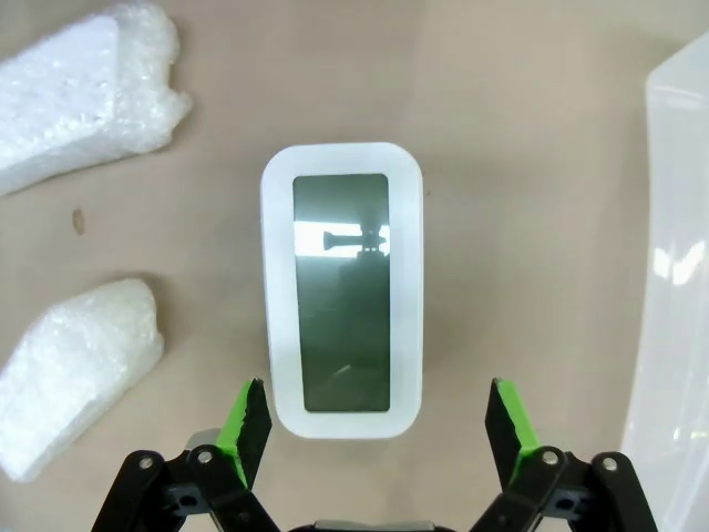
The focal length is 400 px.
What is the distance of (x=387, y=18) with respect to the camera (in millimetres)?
193

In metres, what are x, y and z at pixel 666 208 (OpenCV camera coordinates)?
(0.203, -0.043, 0.203)

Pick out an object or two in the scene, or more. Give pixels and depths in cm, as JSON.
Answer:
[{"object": "clock", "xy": [341, 288], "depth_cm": 16.9}]

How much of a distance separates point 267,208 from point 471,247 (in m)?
0.11

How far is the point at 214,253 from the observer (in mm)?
215

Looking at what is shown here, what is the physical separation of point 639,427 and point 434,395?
0.17m

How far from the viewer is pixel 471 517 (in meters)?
0.24

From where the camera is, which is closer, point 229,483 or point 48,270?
point 229,483

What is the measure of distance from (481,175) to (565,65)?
0.09 meters

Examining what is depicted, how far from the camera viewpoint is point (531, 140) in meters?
0.20

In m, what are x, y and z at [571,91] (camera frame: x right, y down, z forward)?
(0.128, -0.108, 0.195)

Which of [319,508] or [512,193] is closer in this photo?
[512,193]

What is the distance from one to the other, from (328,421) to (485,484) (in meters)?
0.14

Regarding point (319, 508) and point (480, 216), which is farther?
point (319, 508)

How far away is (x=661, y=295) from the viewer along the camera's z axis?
0.21 m

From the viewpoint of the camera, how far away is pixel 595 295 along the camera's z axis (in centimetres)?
21.3

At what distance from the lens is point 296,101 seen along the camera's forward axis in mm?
202

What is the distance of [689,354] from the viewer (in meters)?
0.22
